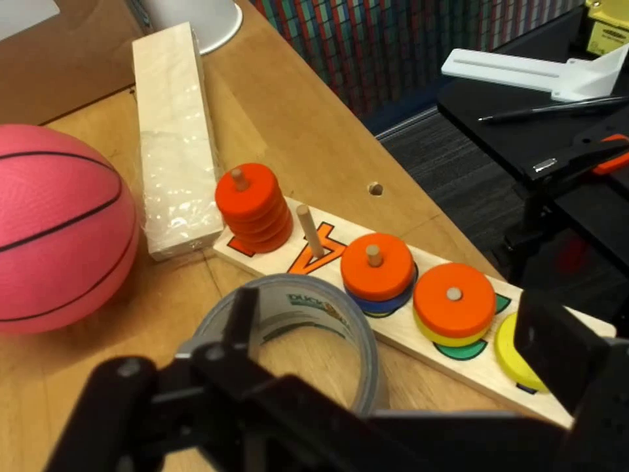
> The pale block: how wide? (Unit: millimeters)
57 millimetres
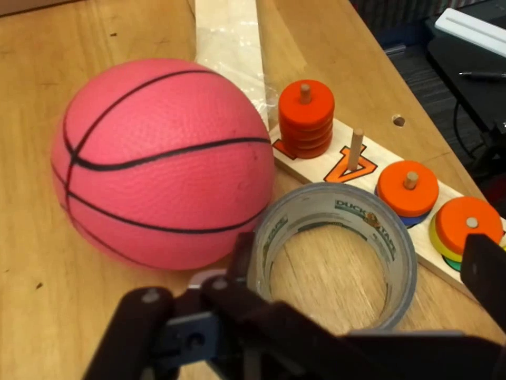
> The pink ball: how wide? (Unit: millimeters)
107 millimetres
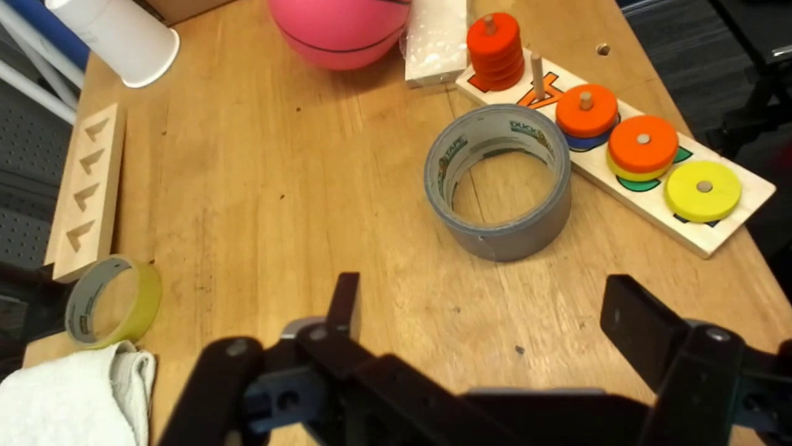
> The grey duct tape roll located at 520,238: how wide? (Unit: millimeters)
88 millimetres
